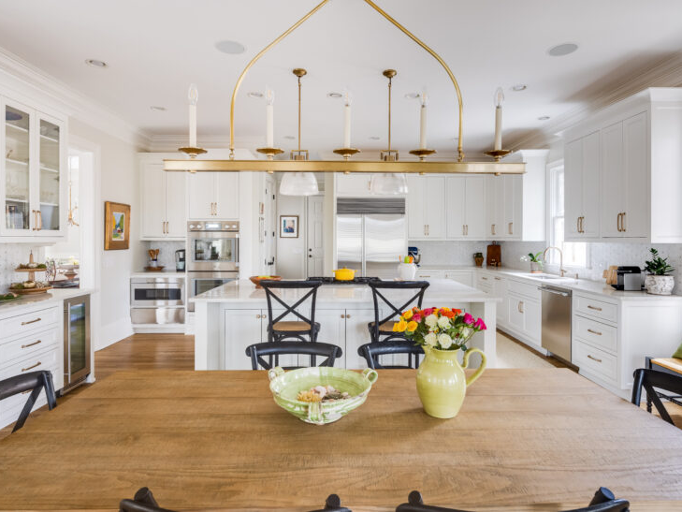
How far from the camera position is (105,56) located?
3.28 meters

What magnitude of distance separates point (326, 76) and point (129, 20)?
159 centimetres

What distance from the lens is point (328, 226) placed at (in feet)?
22.7

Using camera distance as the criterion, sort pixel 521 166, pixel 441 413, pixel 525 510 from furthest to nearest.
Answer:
pixel 521 166 → pixel 441 413 → pixel 525 510

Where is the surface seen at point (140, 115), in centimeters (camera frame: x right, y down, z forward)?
(-246, -172, 489)

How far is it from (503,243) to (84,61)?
6.22 metres

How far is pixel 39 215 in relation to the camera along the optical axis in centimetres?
333

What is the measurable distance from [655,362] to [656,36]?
241 cm

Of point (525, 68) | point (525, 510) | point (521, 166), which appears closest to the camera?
point (525, 510)

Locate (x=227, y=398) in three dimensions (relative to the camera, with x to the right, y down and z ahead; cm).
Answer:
(-43, 54, 151)

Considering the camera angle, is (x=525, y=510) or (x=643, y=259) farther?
(x=643, y=259)

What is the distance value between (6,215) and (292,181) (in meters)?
2.17

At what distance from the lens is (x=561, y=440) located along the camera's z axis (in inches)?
46.6

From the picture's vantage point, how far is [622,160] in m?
3.61

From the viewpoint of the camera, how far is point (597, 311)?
11.9 ft

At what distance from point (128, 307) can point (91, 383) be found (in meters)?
1.88

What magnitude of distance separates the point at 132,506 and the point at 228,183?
517cm

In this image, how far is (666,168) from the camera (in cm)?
327

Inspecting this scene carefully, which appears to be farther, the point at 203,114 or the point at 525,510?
the point at 203,114

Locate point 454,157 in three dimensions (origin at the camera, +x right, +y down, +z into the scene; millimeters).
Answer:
(1935, -1681, 6773)

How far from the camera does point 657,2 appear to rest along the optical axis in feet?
8.05

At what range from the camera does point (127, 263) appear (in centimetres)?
544

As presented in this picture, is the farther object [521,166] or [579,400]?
[521,166]
